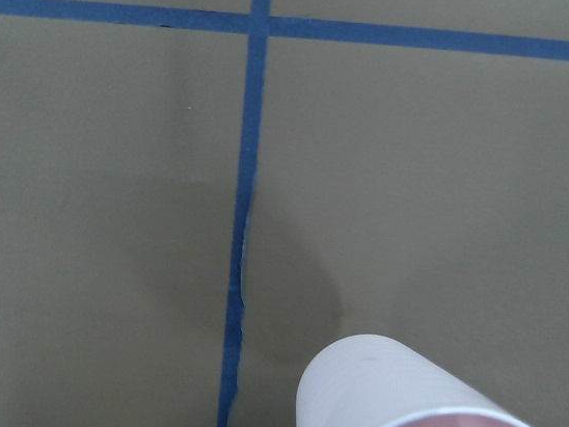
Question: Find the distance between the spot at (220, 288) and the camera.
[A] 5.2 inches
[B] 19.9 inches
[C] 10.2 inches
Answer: [C]

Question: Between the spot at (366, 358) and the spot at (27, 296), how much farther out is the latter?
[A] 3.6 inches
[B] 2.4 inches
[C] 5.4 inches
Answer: [B]

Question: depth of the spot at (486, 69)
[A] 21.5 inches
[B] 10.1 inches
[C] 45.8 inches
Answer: [B]

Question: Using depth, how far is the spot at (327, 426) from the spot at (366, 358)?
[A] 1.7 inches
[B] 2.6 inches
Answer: [A]

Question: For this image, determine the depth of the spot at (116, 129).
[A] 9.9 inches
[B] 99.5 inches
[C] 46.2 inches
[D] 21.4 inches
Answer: [A]

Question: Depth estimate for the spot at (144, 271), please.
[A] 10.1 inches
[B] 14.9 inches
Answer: [A]

